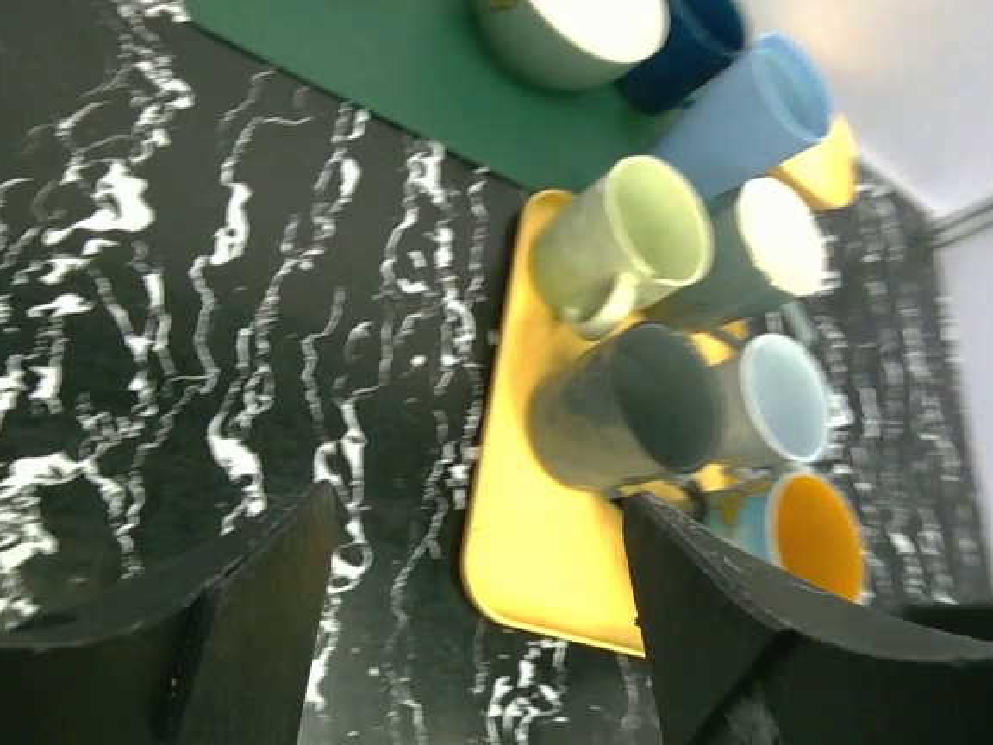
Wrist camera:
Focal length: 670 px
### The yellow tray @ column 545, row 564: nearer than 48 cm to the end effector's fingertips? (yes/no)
Yes

